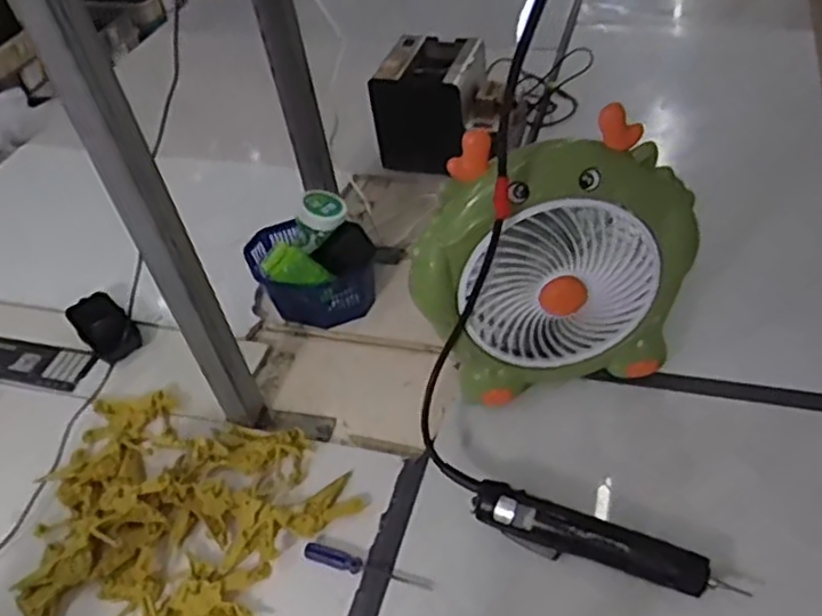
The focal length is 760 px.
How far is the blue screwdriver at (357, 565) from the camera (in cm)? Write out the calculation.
Edges: (305, 545), (432, 589)
True size across the view: about 11.6 cm
Size in pixels = sqrt((432 - 305)^2 + (589 - 545)^2) = 134 px
Distance from the camera = focal length * true size / size in pixels = 760 * 11.6 / 134 = 65.8 cm
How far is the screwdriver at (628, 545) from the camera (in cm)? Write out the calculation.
Edges: (473, 496), (751, 595)
True size across the view: about 25.0 cm
Size in pixels = sqrt((751 - 473)^2 + (595 - 496)^2) = 295 px
Distance from the camera = focal length * true size / size in pixels = 760 * 25.0 / 295 = 64.4 cm
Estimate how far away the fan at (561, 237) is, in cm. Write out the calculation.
Edges: (612, 103), (614, 376)
True size across the view: about 25.1 cm
Size in pixels = sqrt((614 - 612)^2 + (376 - 103)^2) = 273 px
Distance from the camera = focal length * true size / size in pixels = 760 * 25.1 / 273 = 69.9 cm
